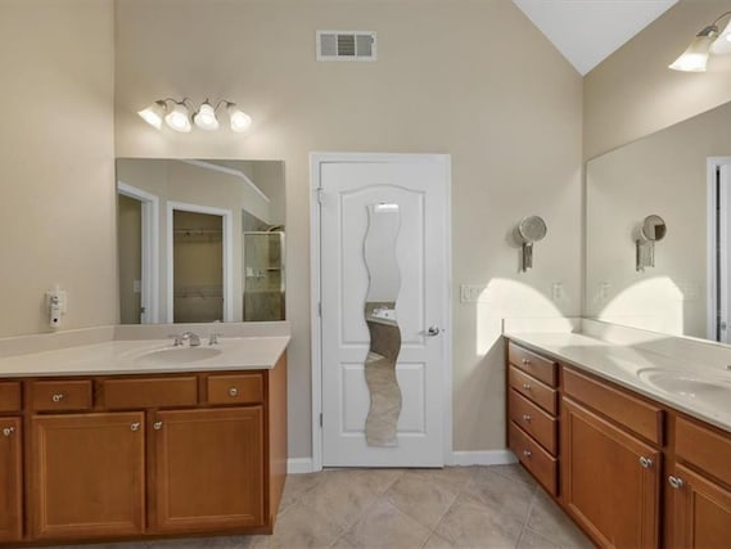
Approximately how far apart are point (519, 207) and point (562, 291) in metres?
0.66

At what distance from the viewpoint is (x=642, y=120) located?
1946 millimetres

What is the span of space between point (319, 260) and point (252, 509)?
4.61 feet

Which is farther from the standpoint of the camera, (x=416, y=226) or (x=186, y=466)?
(x=416, y=226)

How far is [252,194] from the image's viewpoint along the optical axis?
2238 mm

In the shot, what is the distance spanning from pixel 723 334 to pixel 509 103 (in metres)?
1.78

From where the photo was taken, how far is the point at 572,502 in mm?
1702

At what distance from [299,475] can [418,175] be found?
7.07 feet

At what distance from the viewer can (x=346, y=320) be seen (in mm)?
2304

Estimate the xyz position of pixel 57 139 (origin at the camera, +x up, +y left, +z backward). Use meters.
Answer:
(0.76, 1.73, -1.91)

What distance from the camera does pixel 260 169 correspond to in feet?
7.35

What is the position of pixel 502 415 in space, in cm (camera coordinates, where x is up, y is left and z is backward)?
(-99, -96, -235)

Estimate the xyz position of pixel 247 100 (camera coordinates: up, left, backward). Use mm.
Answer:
(1150, 783, -2242)

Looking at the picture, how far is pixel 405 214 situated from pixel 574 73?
1.55 metres

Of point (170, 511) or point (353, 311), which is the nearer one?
point (170, 511)

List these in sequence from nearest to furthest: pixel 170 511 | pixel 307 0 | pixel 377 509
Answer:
pixel 170 511 → pixel 377 509 → pixel 307 0

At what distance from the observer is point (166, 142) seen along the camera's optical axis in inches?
87.4

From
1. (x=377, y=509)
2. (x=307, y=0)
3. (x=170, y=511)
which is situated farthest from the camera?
(x=307, y=0)

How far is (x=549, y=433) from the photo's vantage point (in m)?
1.86

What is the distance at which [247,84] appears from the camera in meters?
2.24

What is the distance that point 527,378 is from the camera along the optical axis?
2.07 m

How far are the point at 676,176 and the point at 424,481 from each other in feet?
7.42

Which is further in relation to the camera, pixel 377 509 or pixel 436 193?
pixel 436 193
